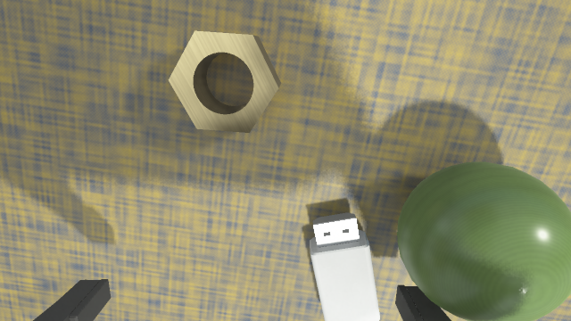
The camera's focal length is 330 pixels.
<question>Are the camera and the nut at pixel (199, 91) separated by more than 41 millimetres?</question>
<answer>Yes.</answer>
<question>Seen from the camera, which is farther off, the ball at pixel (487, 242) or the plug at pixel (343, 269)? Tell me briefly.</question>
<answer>The farther one is the plug.</answer>
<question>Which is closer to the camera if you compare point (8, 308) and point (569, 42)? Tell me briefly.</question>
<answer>It looks like point (569, 42) is nearer.</answer>
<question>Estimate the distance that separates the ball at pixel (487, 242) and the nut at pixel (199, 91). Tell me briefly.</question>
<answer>The distance is about 81 millimetres.</answer>
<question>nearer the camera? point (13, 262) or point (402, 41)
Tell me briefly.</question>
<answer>Looks like point (402, 41).</answer>
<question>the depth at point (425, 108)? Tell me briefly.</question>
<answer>Looks like 102 millimetres.</answer>
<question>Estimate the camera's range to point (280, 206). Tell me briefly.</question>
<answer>The camera is 114 millimetres from point (280, 206).</answer>
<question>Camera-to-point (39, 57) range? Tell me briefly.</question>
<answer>Depth: 101 millimetres.</answer>
